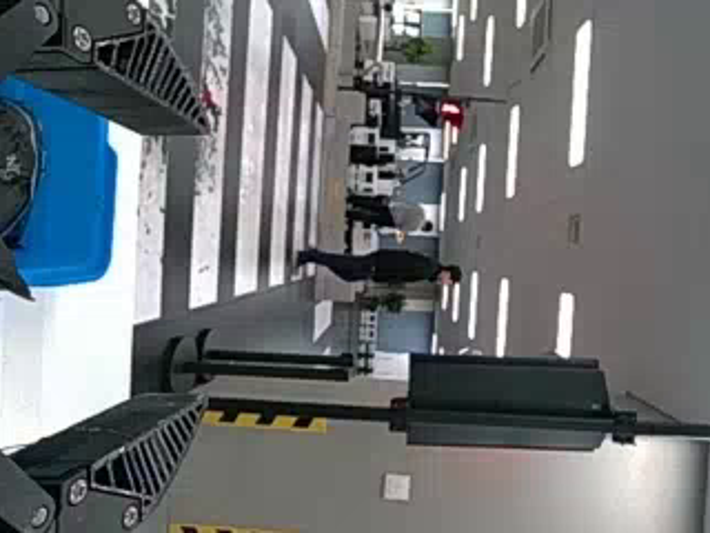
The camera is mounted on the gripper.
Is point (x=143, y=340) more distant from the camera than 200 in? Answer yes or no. no
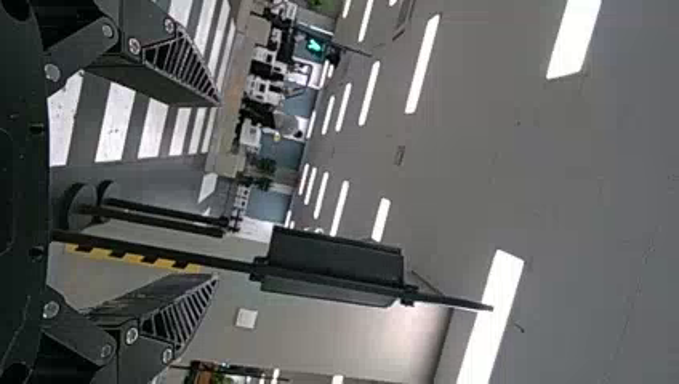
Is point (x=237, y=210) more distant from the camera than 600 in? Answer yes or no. no
